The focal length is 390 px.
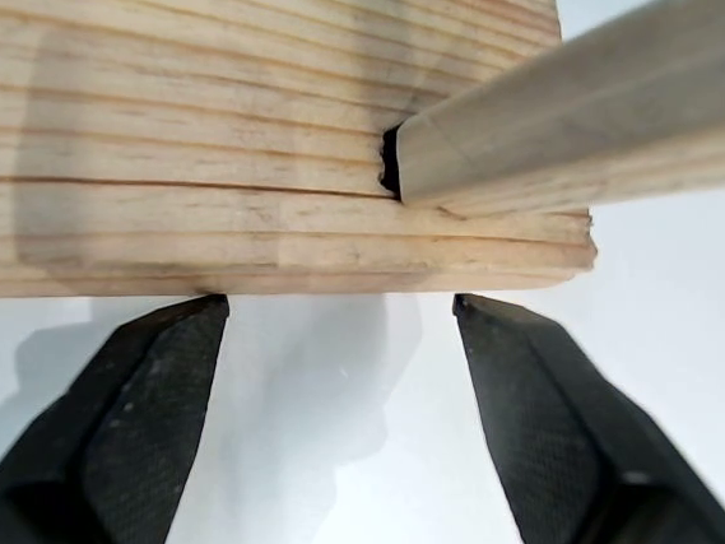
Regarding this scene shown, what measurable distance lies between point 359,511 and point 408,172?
0.301 feet

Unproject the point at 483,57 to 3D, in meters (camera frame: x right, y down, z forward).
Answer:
(0.036, -0.064, 0.119)

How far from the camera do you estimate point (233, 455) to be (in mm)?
97

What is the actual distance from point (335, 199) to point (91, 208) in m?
0.048

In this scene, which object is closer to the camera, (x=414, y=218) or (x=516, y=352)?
(x=516, y=352)

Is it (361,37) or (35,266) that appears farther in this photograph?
(361,37)

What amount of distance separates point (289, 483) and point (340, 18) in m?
0.120

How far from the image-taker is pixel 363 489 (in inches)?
4.25

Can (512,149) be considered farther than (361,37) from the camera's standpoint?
No

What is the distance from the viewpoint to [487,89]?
73 millimetres

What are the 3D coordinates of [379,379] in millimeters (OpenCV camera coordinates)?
(5, 32, 116)

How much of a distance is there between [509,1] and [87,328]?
15.7cm

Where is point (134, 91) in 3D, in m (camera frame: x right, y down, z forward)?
(-0.047, -0.037, 0.080)

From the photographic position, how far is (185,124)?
0.080m

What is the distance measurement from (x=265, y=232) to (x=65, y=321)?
0.175 ft

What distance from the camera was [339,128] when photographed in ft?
0.296

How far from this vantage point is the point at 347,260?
8.8 cm

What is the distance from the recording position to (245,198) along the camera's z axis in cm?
8.2

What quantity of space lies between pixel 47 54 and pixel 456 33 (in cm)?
10.1

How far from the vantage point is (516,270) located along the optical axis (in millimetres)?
106

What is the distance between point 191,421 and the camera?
7.7 centimetres
